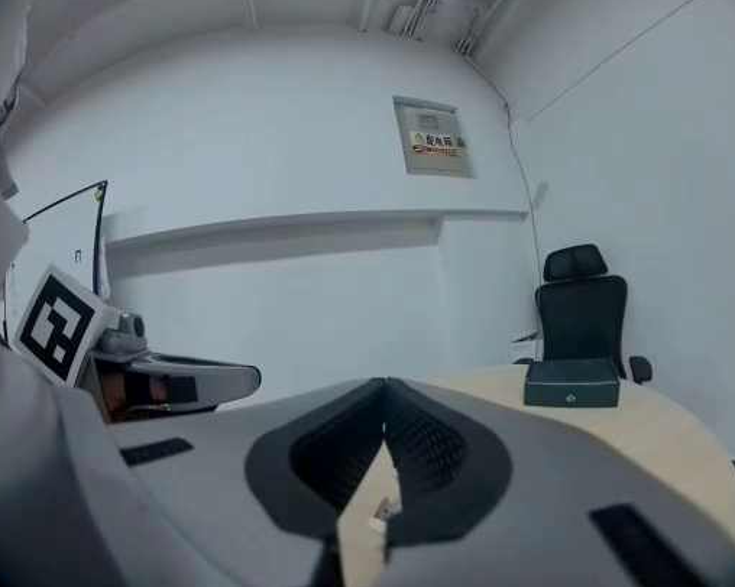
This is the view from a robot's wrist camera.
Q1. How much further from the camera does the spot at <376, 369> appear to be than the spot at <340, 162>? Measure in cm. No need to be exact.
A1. About 18cm

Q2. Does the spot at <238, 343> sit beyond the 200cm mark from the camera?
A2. Nope

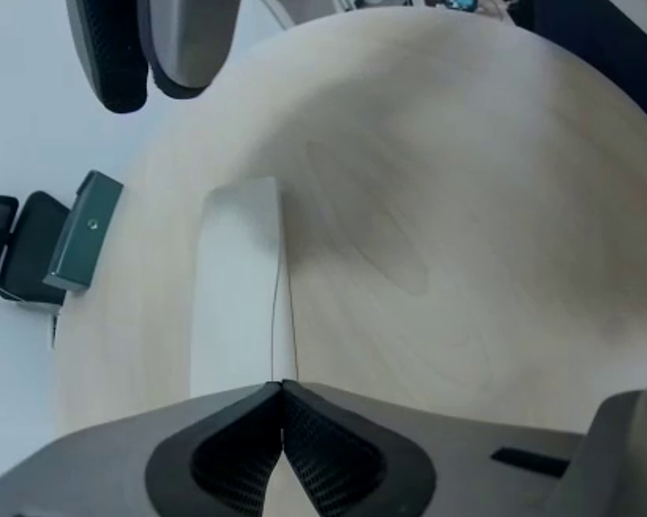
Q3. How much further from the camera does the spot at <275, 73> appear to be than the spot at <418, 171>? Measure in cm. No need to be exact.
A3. About 13cm

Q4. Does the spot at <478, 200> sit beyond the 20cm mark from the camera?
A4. Nope

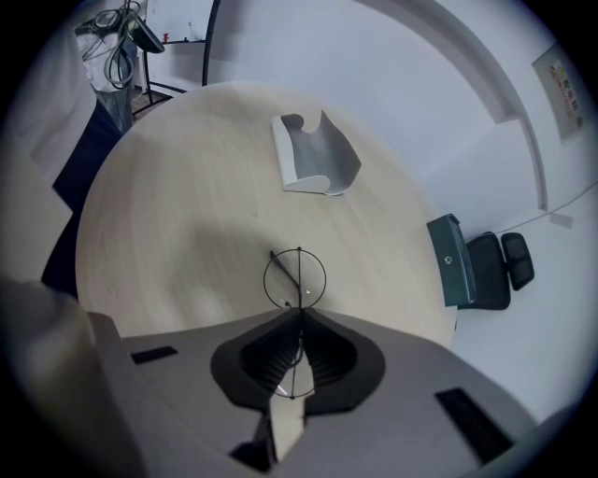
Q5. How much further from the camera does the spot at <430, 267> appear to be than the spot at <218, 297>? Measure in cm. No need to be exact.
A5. About 16cm

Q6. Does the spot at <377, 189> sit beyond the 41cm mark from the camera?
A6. Nope

